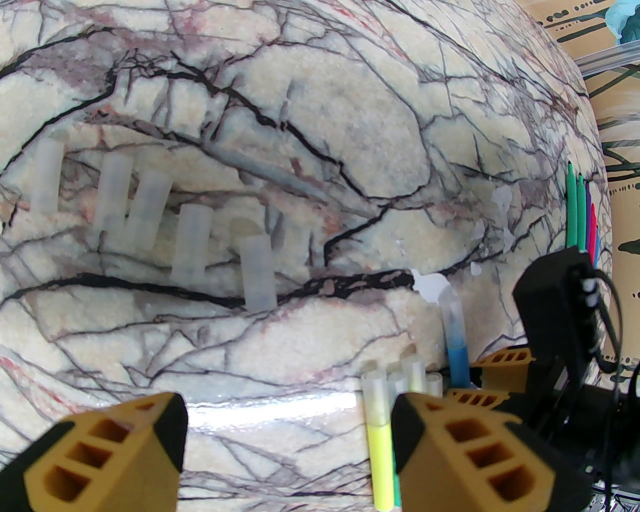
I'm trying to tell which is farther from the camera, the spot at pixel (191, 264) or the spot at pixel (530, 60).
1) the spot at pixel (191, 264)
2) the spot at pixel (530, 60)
2) the spot at pixel (530, 60)
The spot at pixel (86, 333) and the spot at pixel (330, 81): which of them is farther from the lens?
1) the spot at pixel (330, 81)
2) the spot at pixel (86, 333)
1) the spot at pixel (330, 81)
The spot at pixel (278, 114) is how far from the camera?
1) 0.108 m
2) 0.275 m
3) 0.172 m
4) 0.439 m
3) 0.172 m
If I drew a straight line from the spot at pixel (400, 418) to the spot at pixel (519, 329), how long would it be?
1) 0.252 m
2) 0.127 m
1) 0.252 m
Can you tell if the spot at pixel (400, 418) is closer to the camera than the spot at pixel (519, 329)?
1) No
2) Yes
2) Yes
